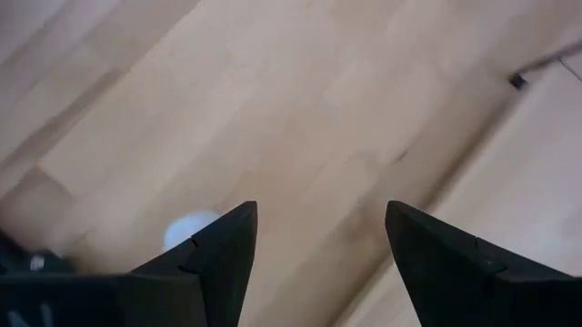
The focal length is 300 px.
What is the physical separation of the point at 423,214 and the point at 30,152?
1.040ft

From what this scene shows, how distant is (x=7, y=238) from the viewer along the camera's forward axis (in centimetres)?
24.9

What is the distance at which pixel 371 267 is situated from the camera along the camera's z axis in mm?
281

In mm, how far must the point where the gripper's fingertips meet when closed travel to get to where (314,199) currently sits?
168

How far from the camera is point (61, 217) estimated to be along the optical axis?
0.256 m

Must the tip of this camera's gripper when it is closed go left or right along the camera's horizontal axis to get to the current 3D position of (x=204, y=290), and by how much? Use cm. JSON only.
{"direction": "left", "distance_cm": 2.9}

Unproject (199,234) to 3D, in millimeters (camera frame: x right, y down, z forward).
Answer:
(-25, 18, 78)

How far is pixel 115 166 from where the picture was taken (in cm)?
26.1

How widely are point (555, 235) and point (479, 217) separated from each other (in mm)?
71

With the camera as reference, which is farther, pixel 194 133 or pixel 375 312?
pixel 194 133

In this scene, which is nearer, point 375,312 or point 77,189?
point 375,312

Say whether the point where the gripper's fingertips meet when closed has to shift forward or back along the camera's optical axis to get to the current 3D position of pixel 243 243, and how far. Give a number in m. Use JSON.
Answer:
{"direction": "back", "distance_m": 0.022}

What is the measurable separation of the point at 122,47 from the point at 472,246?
305mm

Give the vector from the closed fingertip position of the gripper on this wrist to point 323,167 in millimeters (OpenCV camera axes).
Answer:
(18, -18, 169)

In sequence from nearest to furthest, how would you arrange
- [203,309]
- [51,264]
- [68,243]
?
[203,309]
[51,264]
[68,243]

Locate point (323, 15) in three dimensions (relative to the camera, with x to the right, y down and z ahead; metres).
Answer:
(0.028, -0.145, 0.282)

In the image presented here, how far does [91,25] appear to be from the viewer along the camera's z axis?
26.2cm

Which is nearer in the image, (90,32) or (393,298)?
(393,298)

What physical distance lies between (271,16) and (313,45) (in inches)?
1.89

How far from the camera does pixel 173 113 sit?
0.267 metres

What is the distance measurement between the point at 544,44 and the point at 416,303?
0.355 metres

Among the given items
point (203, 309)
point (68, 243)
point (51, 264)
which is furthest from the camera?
point (68, 243)

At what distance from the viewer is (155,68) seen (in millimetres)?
266

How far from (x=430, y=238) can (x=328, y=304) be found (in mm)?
229

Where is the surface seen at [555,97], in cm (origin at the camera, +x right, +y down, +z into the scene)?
(22.7, -6.0, 25.3)

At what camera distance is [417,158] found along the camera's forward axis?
0.288 m

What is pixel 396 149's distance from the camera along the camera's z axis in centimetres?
28.6
